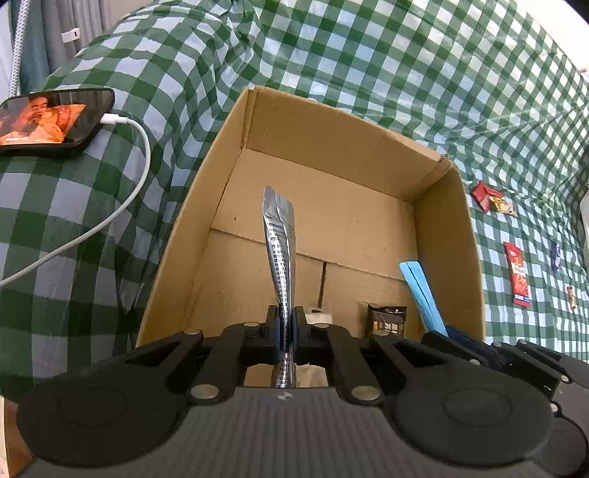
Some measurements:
How far are the surface at column 306, row 164 and the dark brown bar at column 387, row 318 from each other in inches? -> 8.7 in
At which pixel can you see a silver stick packet, and how far away, in inches? -> column 280, row 250, 5.6 in
Of the surface at column 373, row 267 and the surface at column 67, row 187, is the latter farther from the camera? -> no
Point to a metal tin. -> I can't tell, because I don't see any metal tin.
How far does the camera sit from the open cardboard box at column 447, row 235 in inches? -> 11.3 in
